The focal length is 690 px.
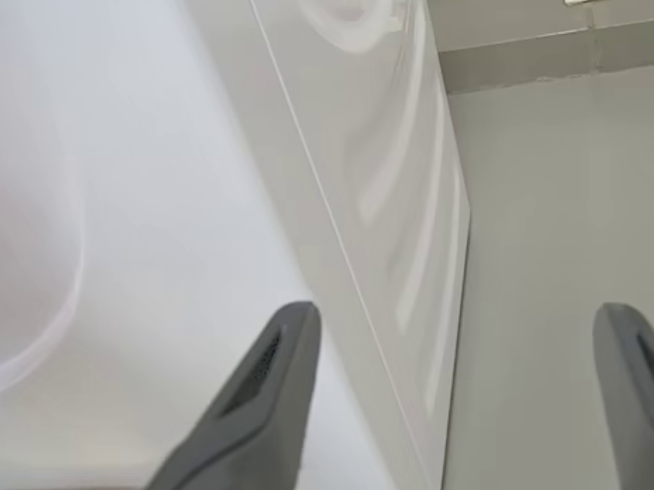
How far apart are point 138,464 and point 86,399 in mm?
62

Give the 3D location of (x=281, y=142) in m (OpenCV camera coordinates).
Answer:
(-0.019, -0.044, 0.304)

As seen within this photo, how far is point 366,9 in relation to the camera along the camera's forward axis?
0.439 metres

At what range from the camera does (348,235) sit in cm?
37.4

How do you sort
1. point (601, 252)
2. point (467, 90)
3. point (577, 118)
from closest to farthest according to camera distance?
point (601, 252) < point (577, 118) < point (467, 90)

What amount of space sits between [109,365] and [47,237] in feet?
0.255

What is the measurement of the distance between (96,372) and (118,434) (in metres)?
0.056

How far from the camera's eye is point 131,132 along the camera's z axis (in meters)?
0.282

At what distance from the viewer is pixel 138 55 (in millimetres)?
257

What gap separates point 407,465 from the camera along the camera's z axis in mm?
442

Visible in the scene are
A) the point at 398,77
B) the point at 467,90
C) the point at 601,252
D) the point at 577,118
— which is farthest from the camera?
the point at 467,90

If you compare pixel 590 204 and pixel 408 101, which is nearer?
pixel 408 101

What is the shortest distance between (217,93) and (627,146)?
66.4 centimetres

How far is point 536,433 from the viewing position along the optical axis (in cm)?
54.3

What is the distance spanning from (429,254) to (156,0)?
0.355m

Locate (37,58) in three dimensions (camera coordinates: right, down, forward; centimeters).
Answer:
(-11.0, -7.2, 28.1)

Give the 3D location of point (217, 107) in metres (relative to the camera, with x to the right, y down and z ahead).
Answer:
(-0.040, -0.051, 0.265)

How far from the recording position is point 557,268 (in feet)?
2.207

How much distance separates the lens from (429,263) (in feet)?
1.809

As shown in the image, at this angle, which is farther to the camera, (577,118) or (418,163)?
(577,118)

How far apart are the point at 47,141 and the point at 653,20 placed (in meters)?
0.839

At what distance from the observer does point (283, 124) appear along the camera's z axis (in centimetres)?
30.8

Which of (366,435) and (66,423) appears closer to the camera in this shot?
(366,435)
